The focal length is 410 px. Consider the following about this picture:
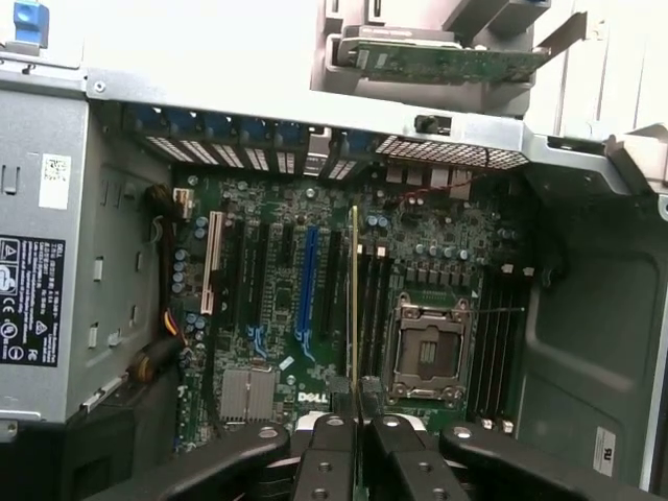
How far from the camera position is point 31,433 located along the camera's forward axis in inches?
8.04

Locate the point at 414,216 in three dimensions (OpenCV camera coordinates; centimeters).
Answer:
(7.1, -3.4, 35.5)

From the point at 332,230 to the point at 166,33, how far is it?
0.731ft

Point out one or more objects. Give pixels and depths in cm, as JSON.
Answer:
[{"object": "processor socket", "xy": [428, 355], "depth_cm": 37.1}, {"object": "motherboard", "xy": [271, 261], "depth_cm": 35.7}, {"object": "power supply", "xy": [52, 261], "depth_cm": 20.3}]

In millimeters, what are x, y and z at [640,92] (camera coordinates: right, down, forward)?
(304, -162, 402)

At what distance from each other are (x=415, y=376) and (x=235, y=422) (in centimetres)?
16.4

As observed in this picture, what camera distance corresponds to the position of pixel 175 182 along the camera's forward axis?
0.345 metres

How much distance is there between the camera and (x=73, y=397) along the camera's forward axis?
21.5 cm

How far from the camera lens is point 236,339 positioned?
0.357m

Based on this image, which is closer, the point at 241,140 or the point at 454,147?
the point at 241,140

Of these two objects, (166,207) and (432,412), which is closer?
(166,207)

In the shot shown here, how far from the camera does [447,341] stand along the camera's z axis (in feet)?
1.221

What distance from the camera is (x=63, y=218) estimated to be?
0.664ft

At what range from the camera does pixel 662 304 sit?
24.8 centimetres

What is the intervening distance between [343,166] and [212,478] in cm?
23.5

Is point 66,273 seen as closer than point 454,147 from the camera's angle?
Yes

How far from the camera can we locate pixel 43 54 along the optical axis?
0.199 meters

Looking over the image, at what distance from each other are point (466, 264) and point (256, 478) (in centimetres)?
31.5
